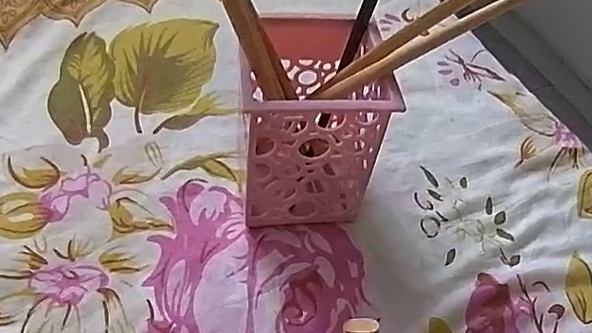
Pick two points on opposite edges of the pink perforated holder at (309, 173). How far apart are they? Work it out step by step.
Real size ≈ 11.8 cm
Edges: (319, 15), (327, 221)
Apparent size = √((327 - 319)² + (221 - 15)²) = 206 px
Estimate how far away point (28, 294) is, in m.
0.283
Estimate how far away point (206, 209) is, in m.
0.338
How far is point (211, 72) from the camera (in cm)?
40.0
